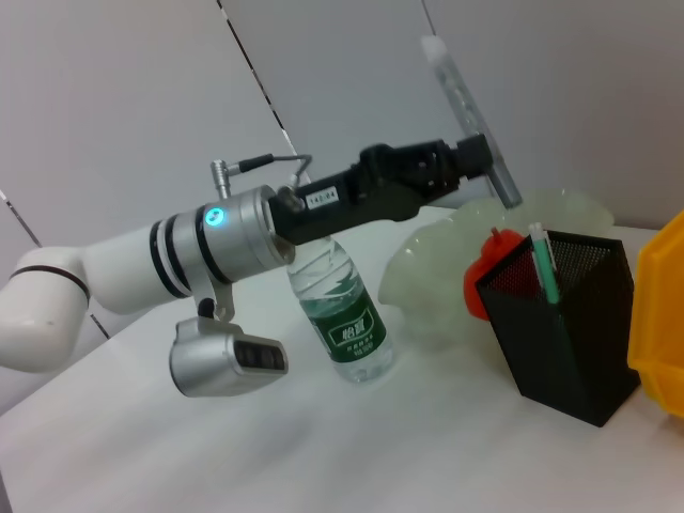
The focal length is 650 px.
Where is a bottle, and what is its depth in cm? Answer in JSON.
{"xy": [328, 288], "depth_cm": 55.4}
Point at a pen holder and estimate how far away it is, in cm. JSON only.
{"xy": [563, 347], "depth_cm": 41.7}
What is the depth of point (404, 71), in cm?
76.2
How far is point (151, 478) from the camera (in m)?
0.611
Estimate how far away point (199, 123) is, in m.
0.987
